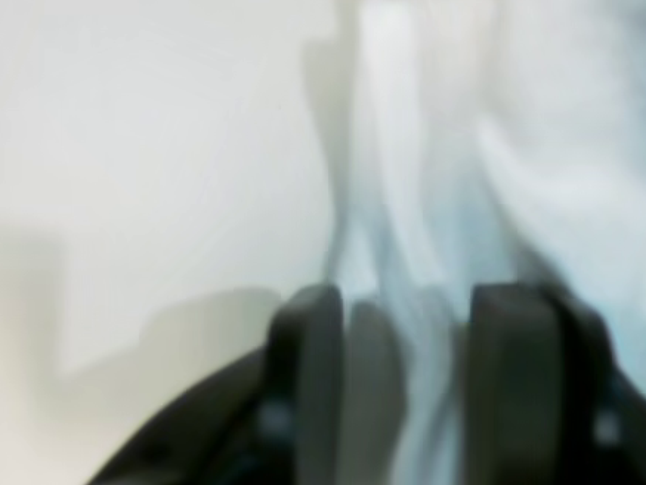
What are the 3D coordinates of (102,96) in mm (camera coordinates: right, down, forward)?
(-36, -24, 149)

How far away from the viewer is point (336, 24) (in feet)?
0.481

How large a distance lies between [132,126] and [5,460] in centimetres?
6.4

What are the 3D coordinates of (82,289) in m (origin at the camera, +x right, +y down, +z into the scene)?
(-0.042, 0.009, 0.150)

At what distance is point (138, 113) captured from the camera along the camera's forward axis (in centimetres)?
14.9

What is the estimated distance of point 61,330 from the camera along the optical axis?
0.150 metres

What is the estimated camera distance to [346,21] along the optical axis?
0.479 ft

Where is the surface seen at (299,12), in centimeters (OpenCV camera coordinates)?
(-0.3, -3.9, 14.8)

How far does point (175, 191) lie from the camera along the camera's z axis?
0.149 meters

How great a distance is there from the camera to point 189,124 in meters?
0.149

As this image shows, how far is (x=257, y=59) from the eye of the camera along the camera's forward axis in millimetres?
149

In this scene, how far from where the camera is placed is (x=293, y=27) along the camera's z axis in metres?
0.148

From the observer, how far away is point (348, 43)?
0.478 ft
